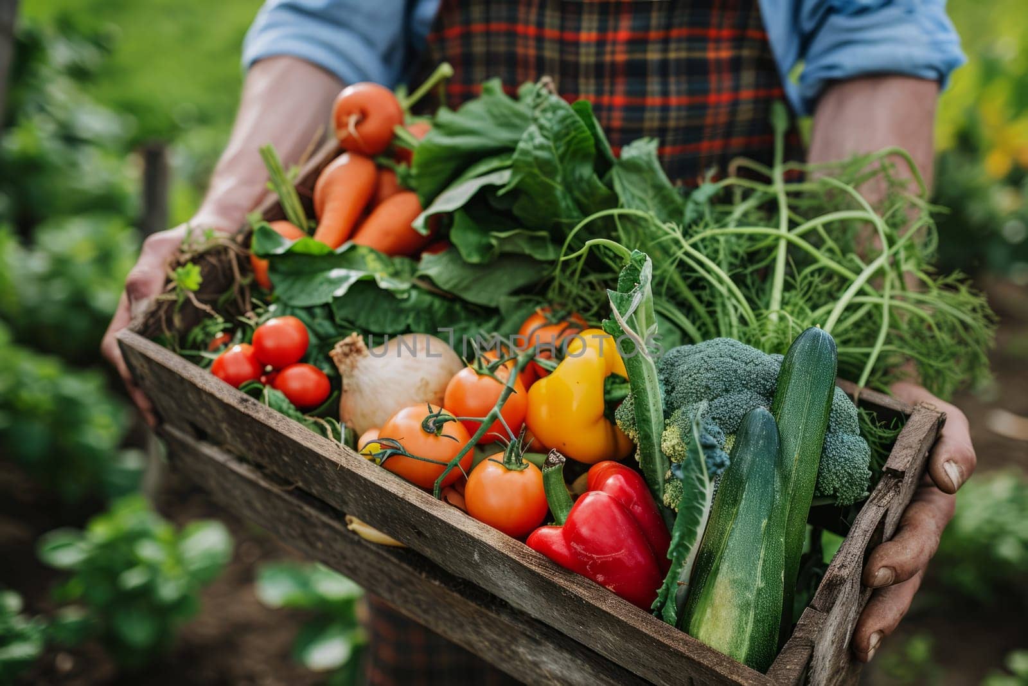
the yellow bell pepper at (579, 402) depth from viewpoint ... 74cm.
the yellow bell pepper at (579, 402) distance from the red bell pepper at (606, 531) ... 11cm.
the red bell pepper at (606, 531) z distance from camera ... 66cm.
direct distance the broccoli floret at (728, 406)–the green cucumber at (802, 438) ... 5cm.
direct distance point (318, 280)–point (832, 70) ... 46cm.
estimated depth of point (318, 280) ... 87cm.
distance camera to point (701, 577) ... 65cm.
